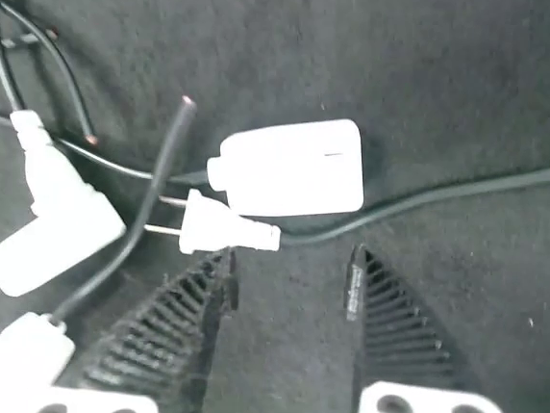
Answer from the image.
- Let me check the distance from the flat socket seen at [288, 168] to the two-prong plug seen at [219, 233]. Measure in cm. Leave out the unit.
= 4.0
- Where along the depth axis is the flat socket seen at [288, 168], counting from the camera? Measure in cm. Leave out the unit.
= 15.1
- need distance the point at [172, 70] to the point at [159, 209]
Measure in cm. Leave out the unit.
= 5.7
- Which of these is closer to the viewer: the point at [465, 66] or the point at [159, 209]?
= point at [465, 66]
- What's the depth of the two-prong plug seen at [219, 233] in this frame? Measure in cm. Leave out the unit.
= 17.0
